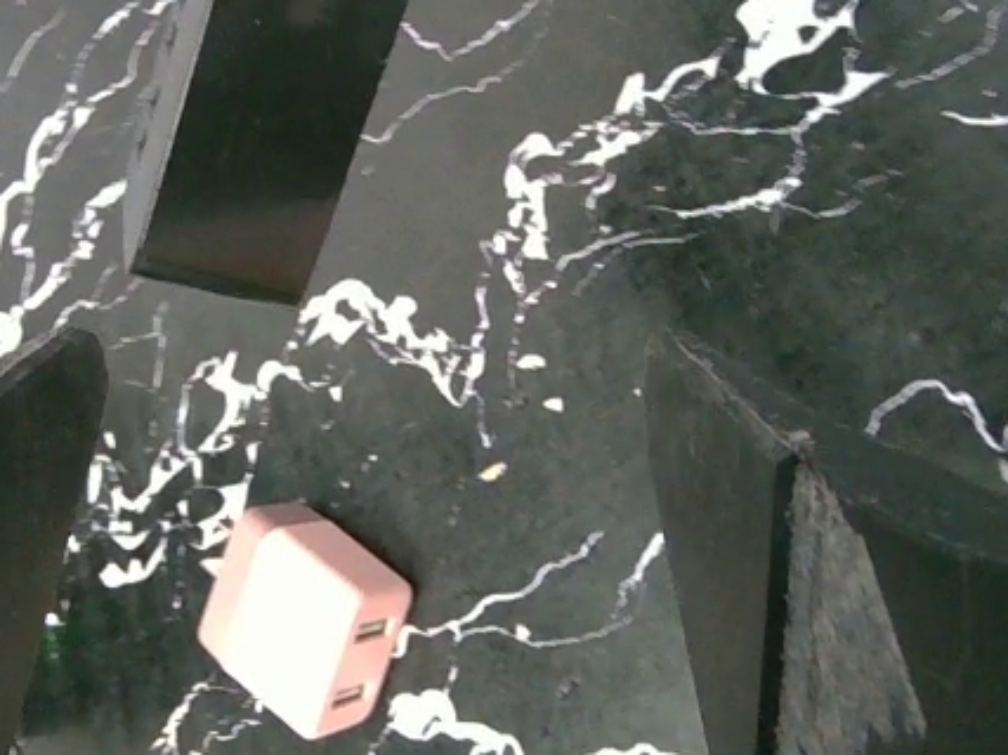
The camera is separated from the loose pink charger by 248 mm.
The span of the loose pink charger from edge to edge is 51 mm.
